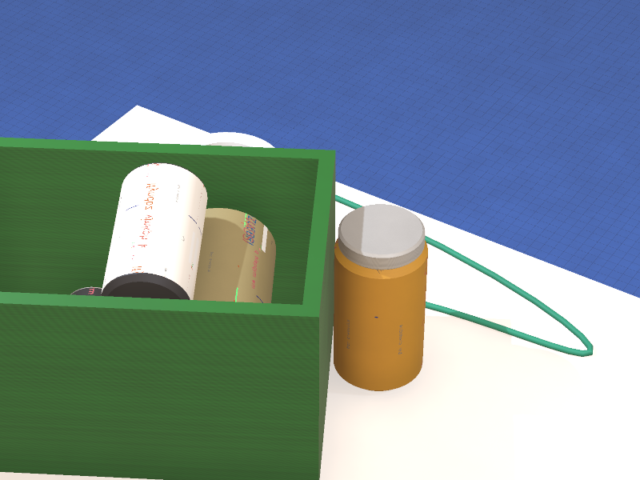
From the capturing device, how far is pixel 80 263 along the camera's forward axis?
147.7 centimetres

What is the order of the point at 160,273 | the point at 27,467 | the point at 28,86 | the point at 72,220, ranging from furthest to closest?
the point at 28,86 > the point at 72,220 > the point at 27,467 > the point at 160,273

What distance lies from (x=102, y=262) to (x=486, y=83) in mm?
1769

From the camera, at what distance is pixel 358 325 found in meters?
1.391

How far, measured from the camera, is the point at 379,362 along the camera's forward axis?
1409 millimetres

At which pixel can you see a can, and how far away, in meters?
[157,234], 1.297 meters

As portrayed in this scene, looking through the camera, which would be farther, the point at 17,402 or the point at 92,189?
the point at 92,189

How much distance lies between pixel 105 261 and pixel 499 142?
5.322 feet

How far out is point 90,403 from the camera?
1315 millimetres

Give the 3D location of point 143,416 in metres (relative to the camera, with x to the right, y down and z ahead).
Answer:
(-0.130, 0.130, 1.319)

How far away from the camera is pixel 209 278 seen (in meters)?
1.342

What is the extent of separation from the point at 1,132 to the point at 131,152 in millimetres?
1683

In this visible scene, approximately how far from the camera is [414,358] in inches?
56.07

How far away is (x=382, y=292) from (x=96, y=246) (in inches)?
9.97

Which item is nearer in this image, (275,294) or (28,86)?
(275,294)

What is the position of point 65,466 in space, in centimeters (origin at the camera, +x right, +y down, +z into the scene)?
(-19.3, 17.2, 135.8)

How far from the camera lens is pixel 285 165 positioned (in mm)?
1401

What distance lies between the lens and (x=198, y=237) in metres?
1.328
